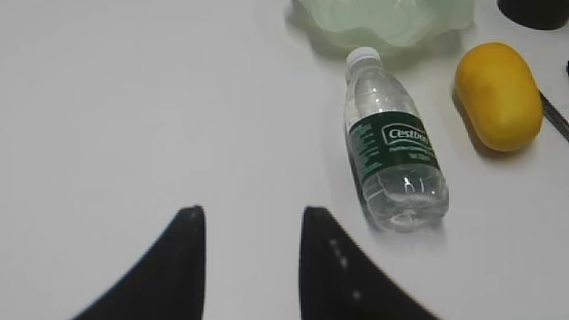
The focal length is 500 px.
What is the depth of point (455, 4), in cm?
54.1
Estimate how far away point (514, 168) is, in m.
0.436
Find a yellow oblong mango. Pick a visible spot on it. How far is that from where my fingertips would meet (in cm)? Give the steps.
Where the fingertips would meet: at (251, 257), depth ≈ 12.0 cm
Yellow oblong mango: at (497, 96), depth ≈ 42.7 cm
Forward = object depth − fingertip depth = 42.7 − 12.0 = 30.7 cm
Right of the fingertips ≈ 21.3 cm
Down from the fingertips ≈ -4.5 cm
Straight-line distance = √(forward² + right² + down²) = √(30.7² + 21.3² + (-4.5)²) = 37.6 cm
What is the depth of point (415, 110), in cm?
41.9
